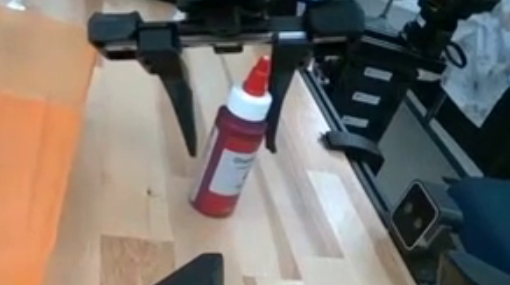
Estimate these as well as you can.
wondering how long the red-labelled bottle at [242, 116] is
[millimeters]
120
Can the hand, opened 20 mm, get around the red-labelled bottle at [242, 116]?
No
